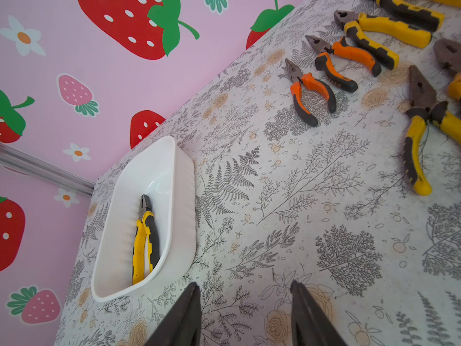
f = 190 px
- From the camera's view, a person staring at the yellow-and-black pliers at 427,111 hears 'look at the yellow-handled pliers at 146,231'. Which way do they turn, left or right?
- left
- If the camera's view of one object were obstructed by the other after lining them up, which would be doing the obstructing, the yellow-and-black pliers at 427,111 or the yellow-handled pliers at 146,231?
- the yellow-and-black pliers
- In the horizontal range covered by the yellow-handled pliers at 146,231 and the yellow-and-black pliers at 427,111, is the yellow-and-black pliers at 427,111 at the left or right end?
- right
